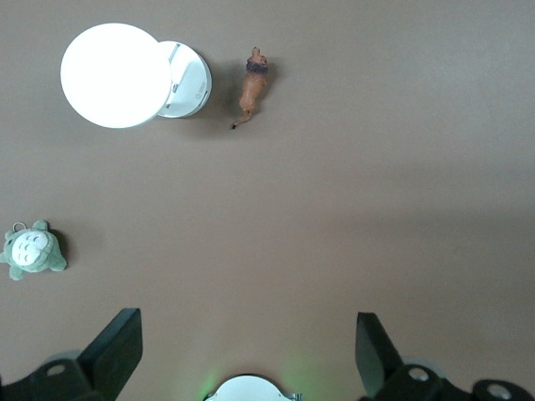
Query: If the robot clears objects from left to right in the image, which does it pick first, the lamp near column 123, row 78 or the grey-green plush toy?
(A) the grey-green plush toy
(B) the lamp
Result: A
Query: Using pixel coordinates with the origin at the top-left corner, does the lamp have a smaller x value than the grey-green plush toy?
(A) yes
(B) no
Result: B
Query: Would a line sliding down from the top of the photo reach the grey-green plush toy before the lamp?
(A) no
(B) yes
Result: A
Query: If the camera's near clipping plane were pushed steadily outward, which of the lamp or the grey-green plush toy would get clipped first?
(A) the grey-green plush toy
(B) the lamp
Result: B
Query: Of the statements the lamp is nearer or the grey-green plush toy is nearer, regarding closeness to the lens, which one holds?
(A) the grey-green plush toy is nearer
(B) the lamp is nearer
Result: B
